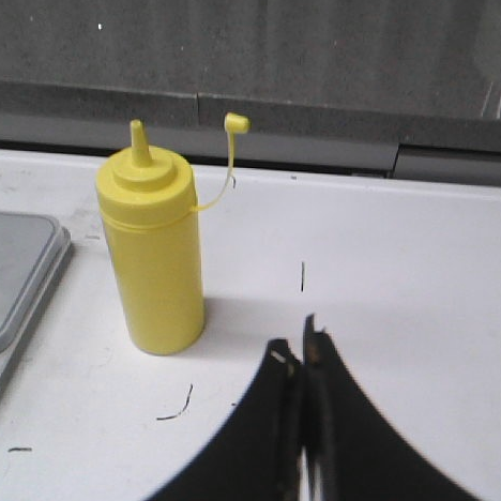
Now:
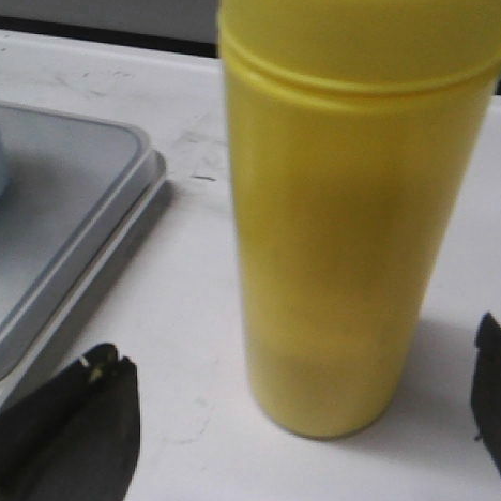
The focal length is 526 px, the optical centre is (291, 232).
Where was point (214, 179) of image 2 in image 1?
[99, 237]
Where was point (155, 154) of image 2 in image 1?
[63, 229]
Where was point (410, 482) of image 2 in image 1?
[207, 364]
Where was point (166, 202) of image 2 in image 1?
[72, 254]
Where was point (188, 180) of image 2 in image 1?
[83, 240]
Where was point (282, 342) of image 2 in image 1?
[140, 309]
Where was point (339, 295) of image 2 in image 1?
[159, 285]
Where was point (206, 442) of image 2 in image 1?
[111, 365]
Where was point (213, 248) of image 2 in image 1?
[103, 276]
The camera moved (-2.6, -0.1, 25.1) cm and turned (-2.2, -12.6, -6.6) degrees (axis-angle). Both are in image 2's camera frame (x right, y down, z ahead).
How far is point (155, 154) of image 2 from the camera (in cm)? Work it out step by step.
Match in image 1: (63, 229)
Lens distortion: small
Corrected for the turn = (63, 229) rotated by (2.2, 12.6, 6.6) degrees = (193, 191)
Shift in x = 193 - 155 = 38 px
Pixels from centre = 193 - 291 = -98 px
Depth = (focal length * move right - pixels from centre * move ahead) / shift = (526 * (-2.6) - (-98) * 25.1) / 38 = (-1367.6 - (-2459.8)) / 38 = 1092.2 / 38 = 28.7 cm
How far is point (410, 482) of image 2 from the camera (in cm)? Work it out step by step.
Match in image 1: (207, 364)
Lens distortion: small
Corrected for the turn = (207, 364) rotated by (2.2, 12.6, 6.6) degrees = (310, 337)
Shift in y = 337 - 482 = -145 px
Pixels from centre = 337 - 232 = 105 px
Depth = (focal length * move down - pixels from centre * move ahead) / shift = (526 * (-0.1) - 105 * 25.1) / (-145) = (-52.6 - 2635.5) / (-145) = -2688.1 / (-145) = 18.5 cm
